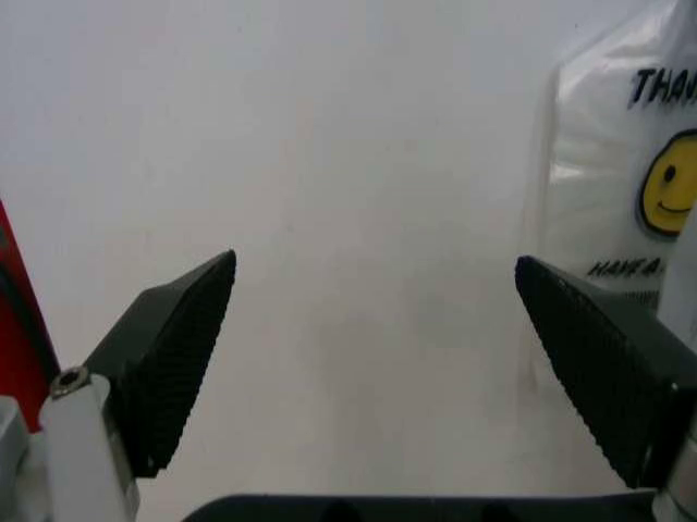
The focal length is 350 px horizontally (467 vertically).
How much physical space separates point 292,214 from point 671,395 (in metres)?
0.385

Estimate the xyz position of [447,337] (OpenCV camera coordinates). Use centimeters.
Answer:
(13.7, 7.4, 48.1)

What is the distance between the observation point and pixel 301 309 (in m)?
0.463

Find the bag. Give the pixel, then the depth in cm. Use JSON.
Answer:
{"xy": [615, 185], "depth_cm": 41.3}

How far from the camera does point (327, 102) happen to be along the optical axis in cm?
39.4

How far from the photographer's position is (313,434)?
0.521 meters

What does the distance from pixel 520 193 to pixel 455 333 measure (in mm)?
158

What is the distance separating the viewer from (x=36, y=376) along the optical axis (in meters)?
0.480

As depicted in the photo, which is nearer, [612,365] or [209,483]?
[612,365]

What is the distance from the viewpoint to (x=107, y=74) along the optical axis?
38.1 centimetres

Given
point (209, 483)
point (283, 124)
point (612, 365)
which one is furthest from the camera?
point (209, 483)

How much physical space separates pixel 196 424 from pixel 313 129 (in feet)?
1.166

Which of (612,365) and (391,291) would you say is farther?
(391,291)

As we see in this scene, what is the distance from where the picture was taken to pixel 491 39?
14.90 inches

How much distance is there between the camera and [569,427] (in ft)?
1.772

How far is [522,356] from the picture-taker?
0.492m

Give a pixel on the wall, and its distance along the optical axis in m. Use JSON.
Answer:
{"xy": [376, 338], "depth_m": 0.478}

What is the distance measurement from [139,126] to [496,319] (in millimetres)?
473

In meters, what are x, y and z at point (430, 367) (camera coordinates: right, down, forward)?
(0.118, 0.107, 0.496)
